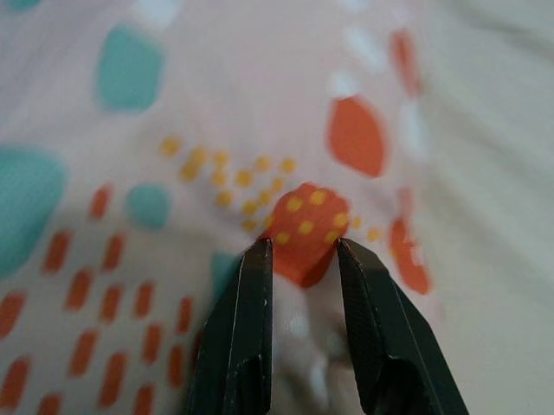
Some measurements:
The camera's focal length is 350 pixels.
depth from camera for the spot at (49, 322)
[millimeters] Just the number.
70

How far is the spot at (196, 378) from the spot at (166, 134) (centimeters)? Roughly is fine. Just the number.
6

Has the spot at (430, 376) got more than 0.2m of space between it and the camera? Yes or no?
no

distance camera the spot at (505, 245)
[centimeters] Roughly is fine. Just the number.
21

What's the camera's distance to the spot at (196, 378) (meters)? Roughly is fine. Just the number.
0.06

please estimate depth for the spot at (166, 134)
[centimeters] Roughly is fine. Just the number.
9

